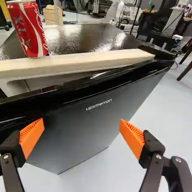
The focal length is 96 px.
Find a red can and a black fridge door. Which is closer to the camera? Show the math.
Red can: at (29, 30), depth: about 19.3 cm
Black fridge door: at (82, 120), depth: about 25.1 cm
Comparison: 19.3 < 25.1
Answer: red can
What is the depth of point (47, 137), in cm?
23.3
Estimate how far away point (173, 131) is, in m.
0.961
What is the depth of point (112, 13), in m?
2.319
